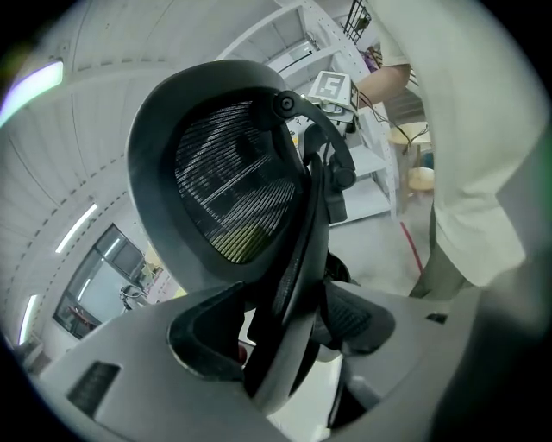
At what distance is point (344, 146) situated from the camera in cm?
22.2

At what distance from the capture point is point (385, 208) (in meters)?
0.997

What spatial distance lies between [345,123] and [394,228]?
4.117 feet

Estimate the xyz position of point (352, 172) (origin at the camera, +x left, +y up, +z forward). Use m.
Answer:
(-0.147, 0.096, 0.231)

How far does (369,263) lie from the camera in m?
0.937

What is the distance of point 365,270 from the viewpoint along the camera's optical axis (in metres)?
0.924

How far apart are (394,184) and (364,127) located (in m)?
0.658

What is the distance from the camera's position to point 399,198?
111.9cm

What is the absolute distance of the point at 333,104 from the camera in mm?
192

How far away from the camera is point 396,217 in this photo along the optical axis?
1.029m

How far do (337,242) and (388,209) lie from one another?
0.594 metres

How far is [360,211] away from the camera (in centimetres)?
115.1

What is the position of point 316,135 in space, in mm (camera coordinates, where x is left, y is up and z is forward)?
(-87, 192, 261)

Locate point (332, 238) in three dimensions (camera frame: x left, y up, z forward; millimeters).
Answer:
(-581, -202, 1345)

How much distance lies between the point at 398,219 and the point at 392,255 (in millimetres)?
398

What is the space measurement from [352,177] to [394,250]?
1.090m

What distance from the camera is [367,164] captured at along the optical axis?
2.832 ft

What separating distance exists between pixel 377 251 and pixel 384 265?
14.4 centimetres
